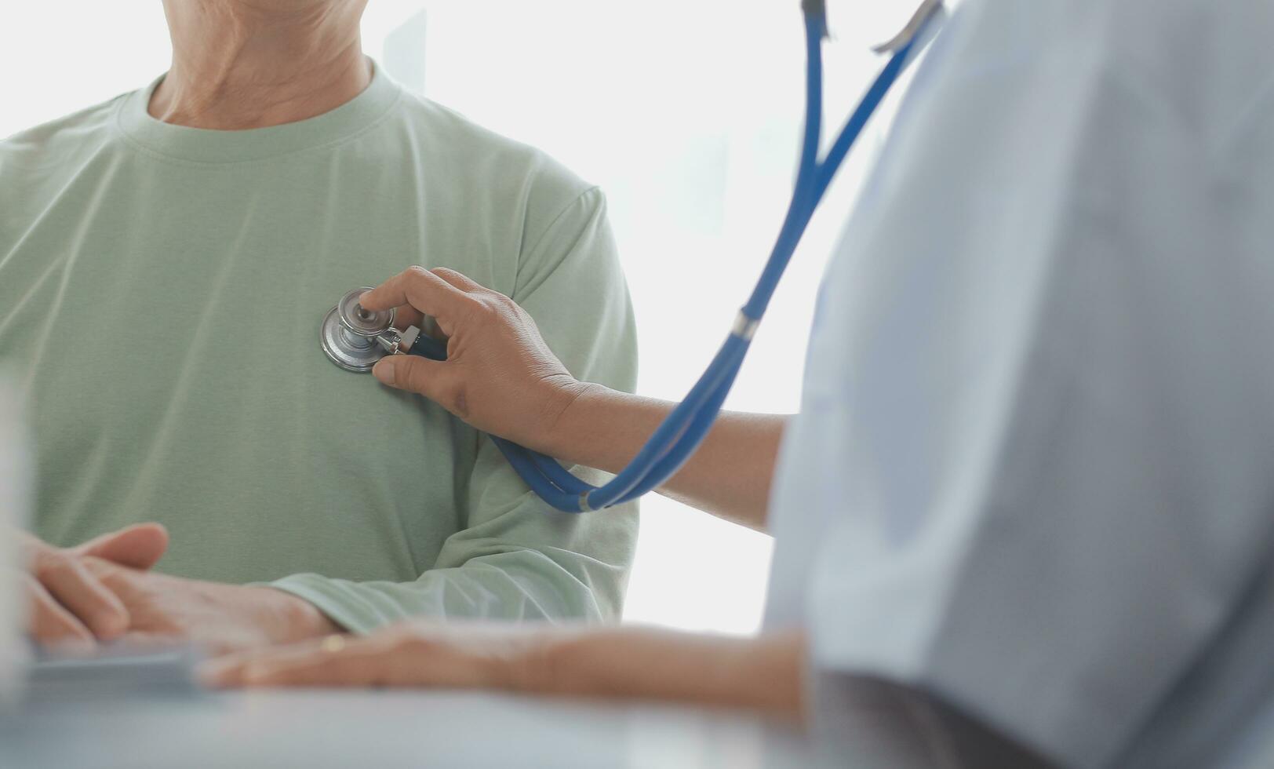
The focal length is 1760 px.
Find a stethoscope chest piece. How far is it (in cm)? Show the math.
Location: (354, 333)
Opposite edges: (351, 370), (359, 287)
Size in pixels = √((359 - 351)² + (370 - 287)²) = 83 px
Real size ≈ 4.8 cm
Depth = focal length · real size / size in pixels = 1760 · 4.8 / 83 = 101.8 cm
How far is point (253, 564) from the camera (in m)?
0.98
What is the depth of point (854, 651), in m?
0.59
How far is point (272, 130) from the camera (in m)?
1.08
